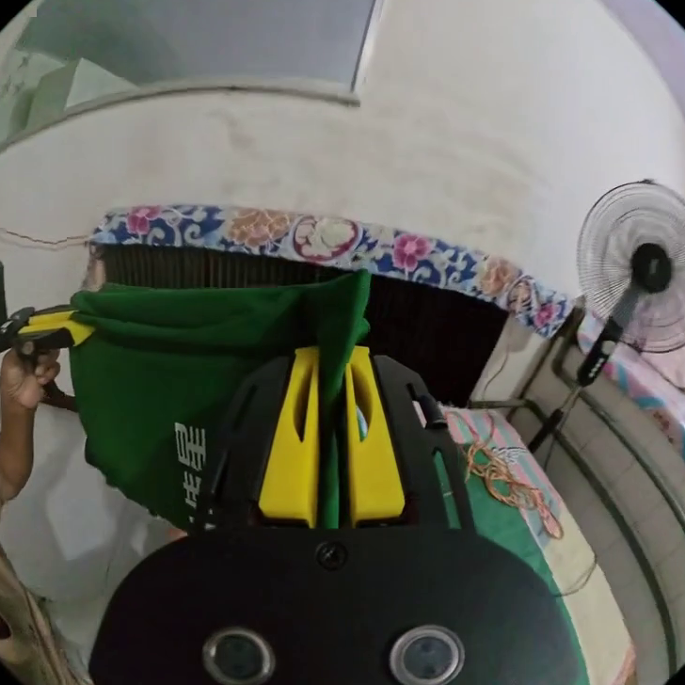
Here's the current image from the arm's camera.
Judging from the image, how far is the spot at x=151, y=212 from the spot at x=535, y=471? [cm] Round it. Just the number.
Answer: 179
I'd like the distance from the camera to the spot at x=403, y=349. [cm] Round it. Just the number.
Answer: 113
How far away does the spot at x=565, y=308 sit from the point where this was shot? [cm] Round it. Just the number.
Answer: 126
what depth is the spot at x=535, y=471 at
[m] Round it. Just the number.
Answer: 0.84
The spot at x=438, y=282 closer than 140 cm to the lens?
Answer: yes
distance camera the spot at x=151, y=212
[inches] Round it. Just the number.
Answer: 29
